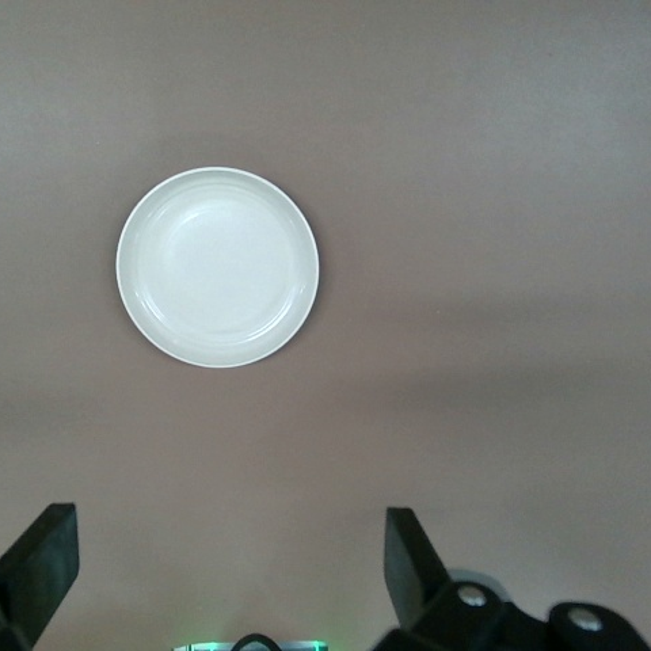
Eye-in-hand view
### Before grasping the beige plate at 216,266, does the gripper need to go left? Answer yes or no.
Yes

### How far is it, along the gripper's heading, from the fingertips to the beige plate at 216,266 (millimeters)? No need to be exact.
383

